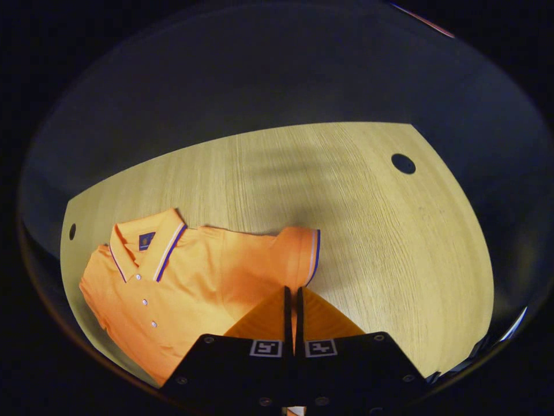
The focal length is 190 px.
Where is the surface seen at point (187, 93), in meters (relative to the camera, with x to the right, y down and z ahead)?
(-0.140, -0.197, 0.205)

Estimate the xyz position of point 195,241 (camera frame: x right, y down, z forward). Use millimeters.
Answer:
(-119, 55, 246)

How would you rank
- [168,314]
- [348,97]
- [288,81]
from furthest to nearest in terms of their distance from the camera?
[348,97] → [288,81] → [168,314]

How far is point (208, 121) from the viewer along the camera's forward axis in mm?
280

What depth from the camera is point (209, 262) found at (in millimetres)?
232

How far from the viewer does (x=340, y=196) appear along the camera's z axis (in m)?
0.263

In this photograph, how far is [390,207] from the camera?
0.806 feet

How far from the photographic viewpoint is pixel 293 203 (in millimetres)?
265

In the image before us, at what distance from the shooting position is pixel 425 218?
0.753ft

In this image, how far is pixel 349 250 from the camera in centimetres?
22.3

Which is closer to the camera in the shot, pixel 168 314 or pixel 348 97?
pixel 168 314

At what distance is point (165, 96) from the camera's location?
19.5 centimetres

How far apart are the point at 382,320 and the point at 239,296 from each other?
0.622 feet

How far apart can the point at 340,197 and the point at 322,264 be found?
11.5 centimetres

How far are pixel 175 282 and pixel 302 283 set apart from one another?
0.599 ft

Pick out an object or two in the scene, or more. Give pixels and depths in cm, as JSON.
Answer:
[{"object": "wooden table", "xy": [381, 242], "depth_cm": 22.2}, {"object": "orange polo shirt", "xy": [179, 289], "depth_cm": 20.6}]

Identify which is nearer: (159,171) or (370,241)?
(370,241)

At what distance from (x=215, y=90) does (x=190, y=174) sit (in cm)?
17.4
